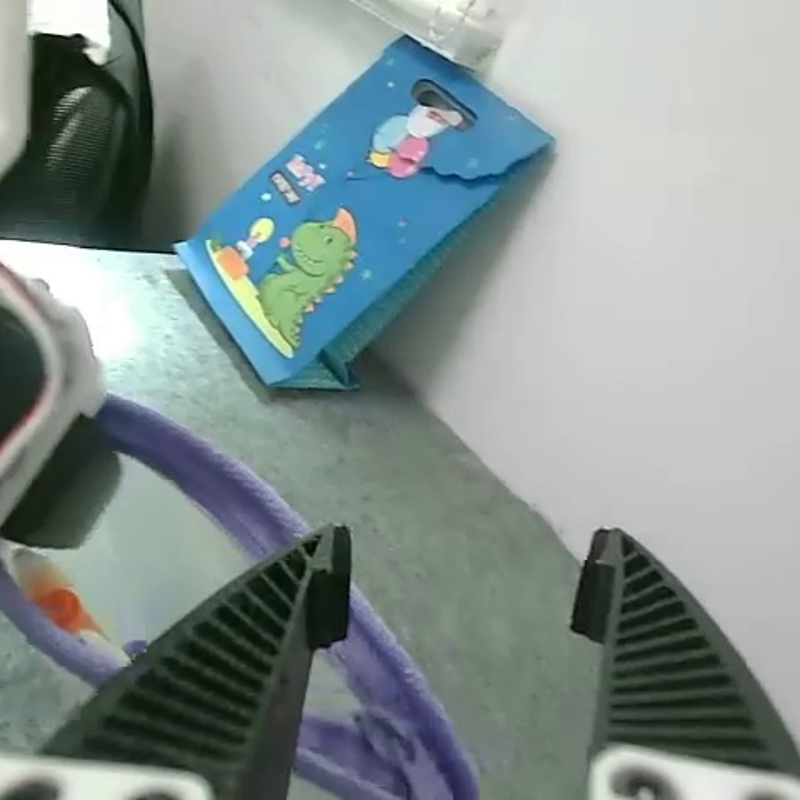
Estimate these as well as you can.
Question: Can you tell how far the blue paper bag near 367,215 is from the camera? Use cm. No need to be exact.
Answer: 53 cm

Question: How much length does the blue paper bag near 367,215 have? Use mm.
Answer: 253 mm

